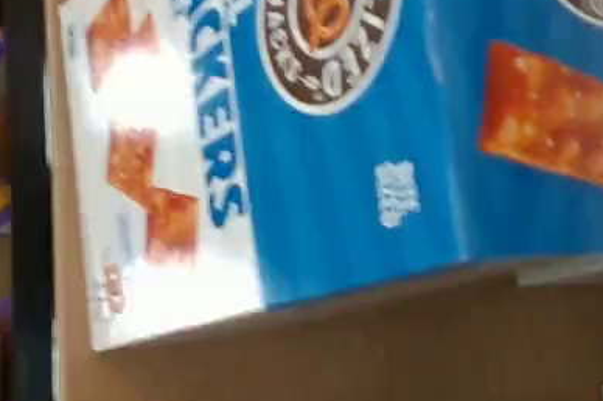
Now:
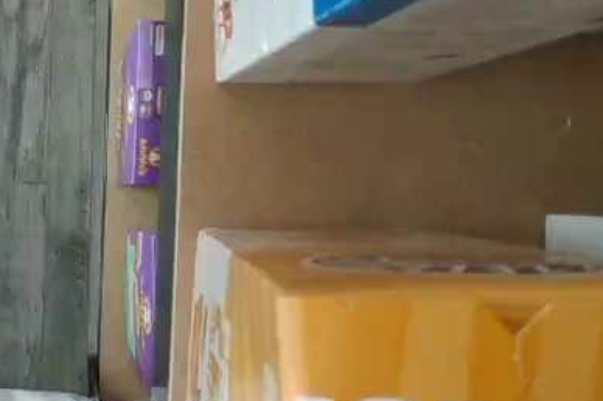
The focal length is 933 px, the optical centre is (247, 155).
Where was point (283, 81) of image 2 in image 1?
[156, 345]
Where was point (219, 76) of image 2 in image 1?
[99, 346]
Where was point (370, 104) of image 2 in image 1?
[228, 357]
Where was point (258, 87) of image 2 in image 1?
[132, 353]
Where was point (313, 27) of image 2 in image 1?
[259, 311]
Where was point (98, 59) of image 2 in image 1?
out of view
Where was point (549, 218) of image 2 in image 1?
out of view
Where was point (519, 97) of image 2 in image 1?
[344, 336]
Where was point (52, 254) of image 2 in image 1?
out of view
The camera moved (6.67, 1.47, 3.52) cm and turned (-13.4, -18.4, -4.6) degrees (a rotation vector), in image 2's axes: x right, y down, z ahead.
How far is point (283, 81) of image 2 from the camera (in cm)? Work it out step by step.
Match in image 1: (156, 345)
Lens distortion: small
Without the rotation = (156, 345) rotated by (13.4, 18.4, 4.6) degrees = (453, 128)
Shift in x = 453 − 283 = 170 px
Pixels from centre = 453 − 247 = 206 px
Depth = (focal length × move right − pixels from centre × move ahead) ÷ shift = (933 × 6.67 − 206 × 3.52) ÷ 170 = (6223.11 − 725.12) ÷ 170 = 5497.99 ÷ 170 = 32.3 cm
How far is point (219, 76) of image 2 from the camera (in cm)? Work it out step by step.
Match in image 1: (99, 346)
Lens distortion: small
Without the rotation = (99, 346) rotated by (13.4, 18.4, 4.6) degrees = (396, 123)
Shift in x = 396 − 219 = 177 px
Pixels from centre = 396 − 247 = 149 px
Depth = (focal length × move right − pixels from centre × move ahead) ÷ shift = (933 × 6.67 − 149 × 3.52) ÷ 177 = (6223.11 − 524.48) ÷ 177 = 5698.63 ÷ 177 = 32.2 cm
